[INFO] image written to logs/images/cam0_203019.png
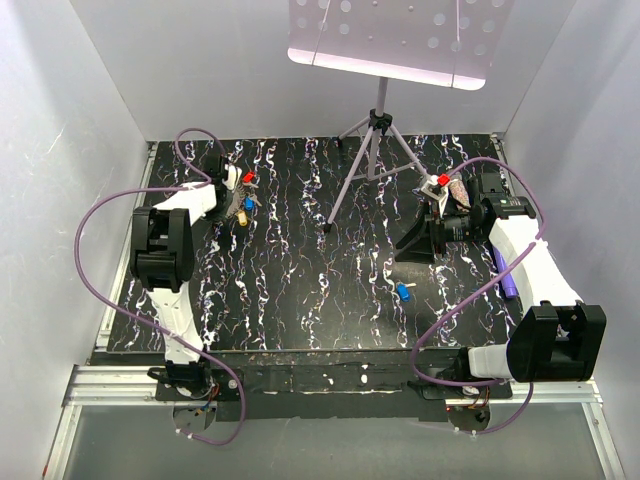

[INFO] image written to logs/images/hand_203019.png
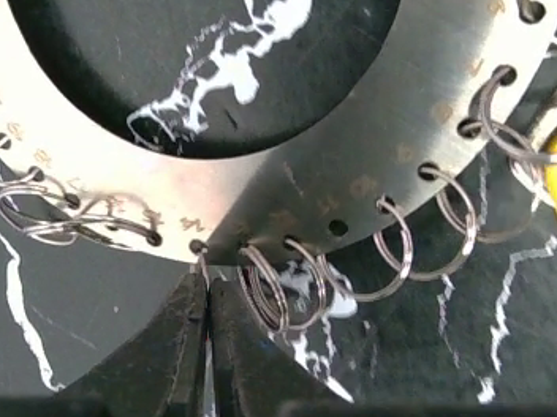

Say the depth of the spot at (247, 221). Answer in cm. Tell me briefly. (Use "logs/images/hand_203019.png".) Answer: About 14.1 centimeters.
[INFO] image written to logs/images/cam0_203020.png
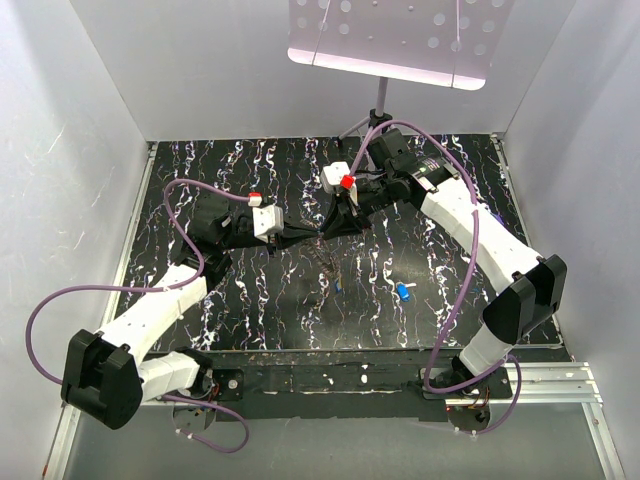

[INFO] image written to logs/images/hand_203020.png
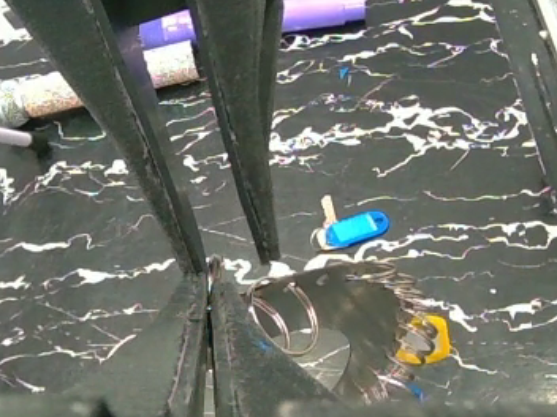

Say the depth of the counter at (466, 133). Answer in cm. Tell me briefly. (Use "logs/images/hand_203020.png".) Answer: Depth: 52.2 centimeters.
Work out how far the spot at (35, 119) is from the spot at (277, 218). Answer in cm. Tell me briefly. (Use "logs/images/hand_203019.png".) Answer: Close to 6.3 centimeters.
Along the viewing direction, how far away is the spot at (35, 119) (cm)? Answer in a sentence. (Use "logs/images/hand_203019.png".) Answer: Its depth is about 14.5 centimeters.
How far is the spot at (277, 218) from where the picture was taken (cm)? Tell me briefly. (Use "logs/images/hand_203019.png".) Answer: Looks like 13.9 centimeters.
